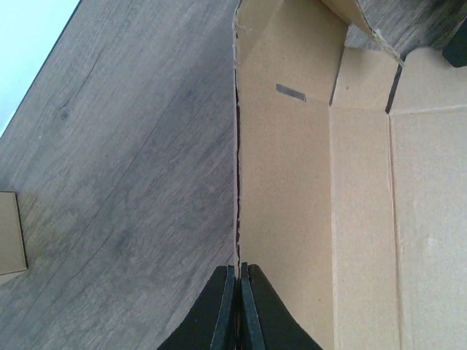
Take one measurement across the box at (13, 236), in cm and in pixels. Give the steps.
True size ≈ 11.2 cm
Opposite edges: (13, 192), (13, 277)
Apparent size = 277 − 192 = 85 px
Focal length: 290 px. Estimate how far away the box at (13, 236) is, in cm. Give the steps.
Depth = focal length × true size ÷ apparent size = 290 × 11.2 ÷ 85 = 38.2 cm
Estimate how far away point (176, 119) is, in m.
0.30
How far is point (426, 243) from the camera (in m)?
0.19
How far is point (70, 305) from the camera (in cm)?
33.2
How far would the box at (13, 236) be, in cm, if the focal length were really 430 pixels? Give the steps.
Depth = focal length × true size ÷ apparent size = 430 × 11.2 ÷ 85 = 56.7 cm
